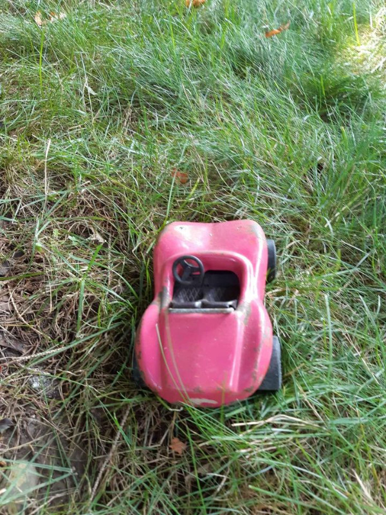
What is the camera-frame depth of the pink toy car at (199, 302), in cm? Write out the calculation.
Edge pixels: (207, 223), (207, 407)
Real span parallel to the image plane ≈ 13.9 cm
Span in the image = 407 − 223 = 184 px
Focal length ≈ 490 px
Depth = focal length × real span / span in the image = 490 × 13.9 / 184 = 37.0 cm
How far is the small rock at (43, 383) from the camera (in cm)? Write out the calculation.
Edge pixels: (29, 385), (56, 385)
Real span parallel to the image plane ≈ 2.2 cm
Span in the image = 56 − 29 = 27 px
Depth = focal length × real span / span in the image = 490 × 2.2 / 27 = 39.9 cm
